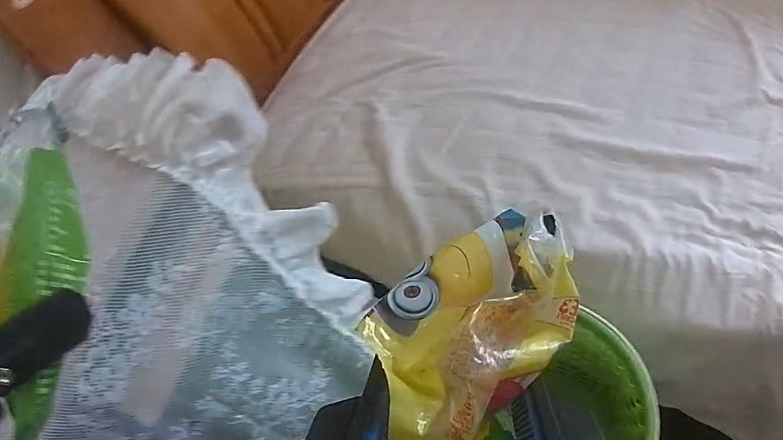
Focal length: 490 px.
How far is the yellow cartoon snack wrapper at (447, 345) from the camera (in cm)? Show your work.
True size ≈ 3.6 cm
Edge pixels: (387, 295), (512, 399)
Size in pixels = sqrt((512 - 387)^2 + (399 - 295)^2) = 163 px
Depth = focal length * true size / size in pixels = 490 * 3.6 / 163 = 10.8 cm
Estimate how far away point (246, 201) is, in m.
0.353
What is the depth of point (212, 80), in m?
0.318
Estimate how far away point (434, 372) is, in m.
0.099
